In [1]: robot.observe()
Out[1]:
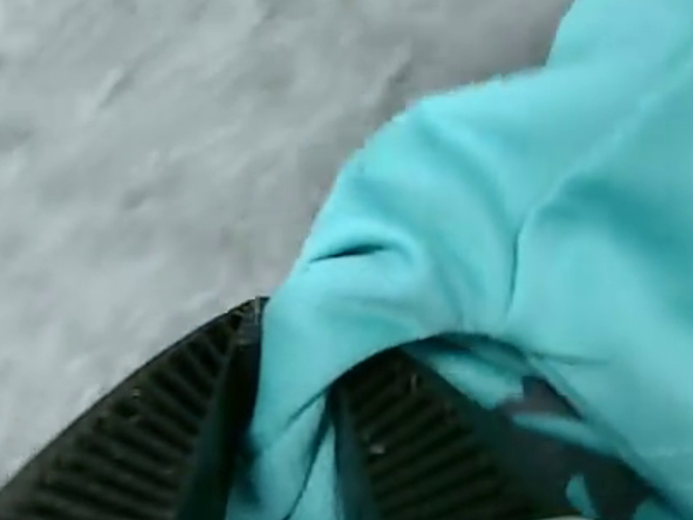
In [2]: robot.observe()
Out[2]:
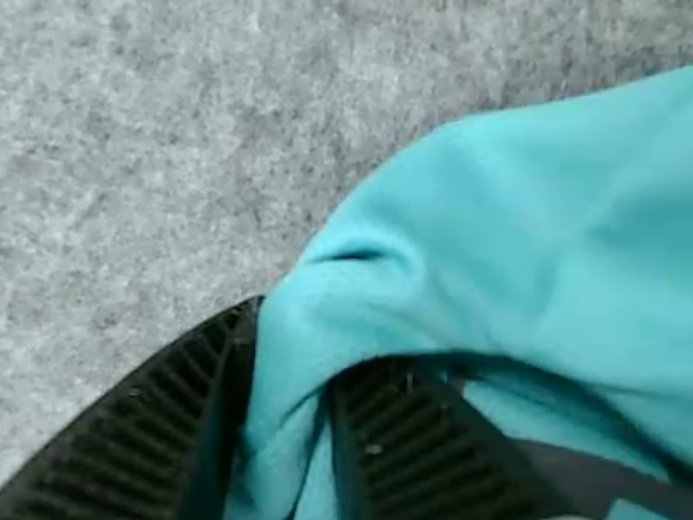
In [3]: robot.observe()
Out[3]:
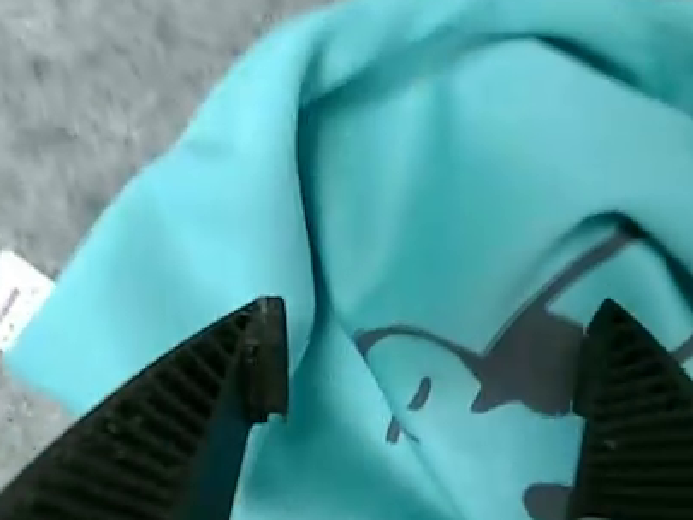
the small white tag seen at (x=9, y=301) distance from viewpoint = 0.155 metres
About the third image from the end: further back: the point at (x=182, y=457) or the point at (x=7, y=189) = The point at (x=7, y=189)
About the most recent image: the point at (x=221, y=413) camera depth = 0.102 metres
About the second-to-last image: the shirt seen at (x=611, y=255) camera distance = 0.129 metres
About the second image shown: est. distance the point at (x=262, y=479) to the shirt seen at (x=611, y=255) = 0.067 metres
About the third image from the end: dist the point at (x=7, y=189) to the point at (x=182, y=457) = 0.081 metres
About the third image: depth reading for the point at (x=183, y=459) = 0.093 metres
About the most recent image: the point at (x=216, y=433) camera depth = 0.099 metres
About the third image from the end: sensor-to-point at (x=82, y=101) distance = 0.147 metres
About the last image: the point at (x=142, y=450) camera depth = 0.094 metres
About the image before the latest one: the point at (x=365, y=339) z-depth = 0.122 metres
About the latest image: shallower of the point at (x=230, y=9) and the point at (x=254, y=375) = The point at (x=254, y=375)
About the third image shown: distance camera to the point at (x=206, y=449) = 0.096 metres
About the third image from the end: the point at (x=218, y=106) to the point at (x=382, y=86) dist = 0.032 metres
